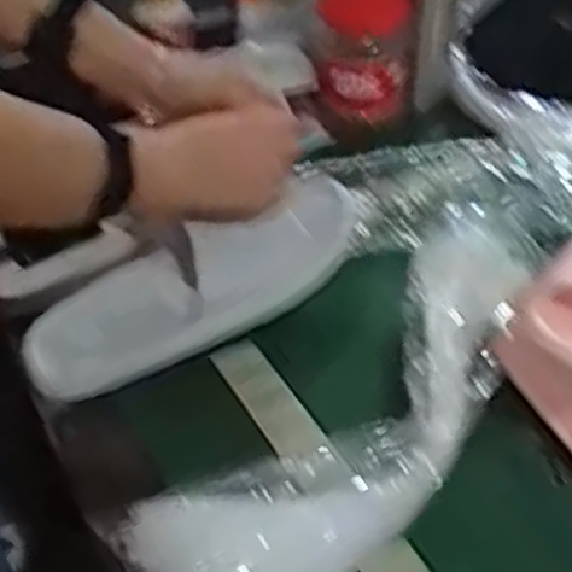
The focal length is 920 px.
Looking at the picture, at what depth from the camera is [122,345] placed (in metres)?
0.677

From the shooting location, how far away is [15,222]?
1.738 ft

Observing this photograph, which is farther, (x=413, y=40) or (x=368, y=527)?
(x=413, y=40)

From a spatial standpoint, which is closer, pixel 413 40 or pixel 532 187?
pixel 532 187

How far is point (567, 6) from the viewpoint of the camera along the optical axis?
109.3 cm

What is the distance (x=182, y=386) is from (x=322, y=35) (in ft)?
1.557

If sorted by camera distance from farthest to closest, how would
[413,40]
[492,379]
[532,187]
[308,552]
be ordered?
[413,40] > [532,187] > [492,379] > [308,552]

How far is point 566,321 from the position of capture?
0.617 metres

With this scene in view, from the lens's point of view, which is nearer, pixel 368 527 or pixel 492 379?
pixel 368 527

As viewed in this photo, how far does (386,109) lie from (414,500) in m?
0.503

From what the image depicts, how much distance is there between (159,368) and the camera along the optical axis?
68.1 centimetres

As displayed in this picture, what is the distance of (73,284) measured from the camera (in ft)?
2.387

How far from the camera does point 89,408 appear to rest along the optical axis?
661 millimetres

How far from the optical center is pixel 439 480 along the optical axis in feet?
1.971

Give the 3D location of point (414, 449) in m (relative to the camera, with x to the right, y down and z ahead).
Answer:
(0.084, 0.108, 0.607)

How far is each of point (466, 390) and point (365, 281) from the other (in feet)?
0.437

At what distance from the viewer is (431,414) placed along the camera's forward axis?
2.042 feet

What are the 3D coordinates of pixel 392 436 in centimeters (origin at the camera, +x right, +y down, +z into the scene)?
(7.0, 9.9, 60.9)

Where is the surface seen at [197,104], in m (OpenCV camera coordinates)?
(-0.065, -0.132, 0.677)

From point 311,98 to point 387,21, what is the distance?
11.2cm

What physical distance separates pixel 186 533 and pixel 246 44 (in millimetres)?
590

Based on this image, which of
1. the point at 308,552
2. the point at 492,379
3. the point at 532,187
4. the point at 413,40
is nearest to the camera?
the point at 308,552

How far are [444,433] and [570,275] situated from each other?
0.134m
